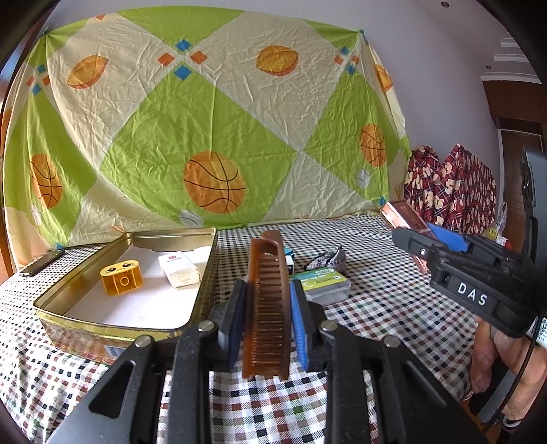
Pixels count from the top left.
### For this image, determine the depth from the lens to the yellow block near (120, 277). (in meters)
Around 0.226 meters.

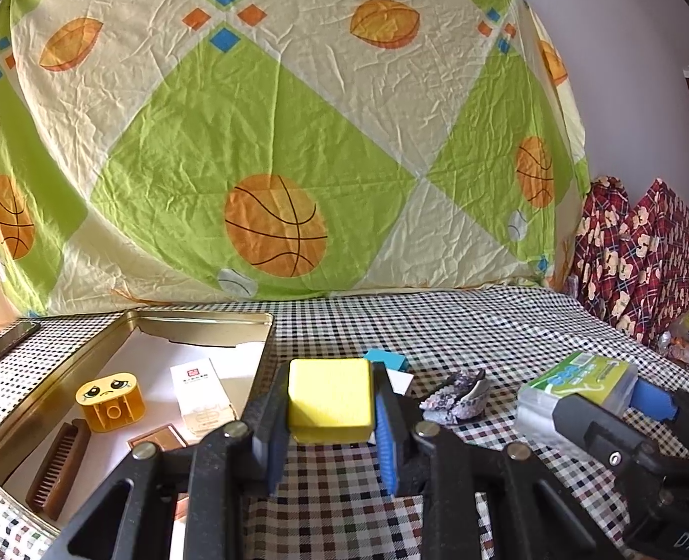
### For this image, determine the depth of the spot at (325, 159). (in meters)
Around 0.433 meters.

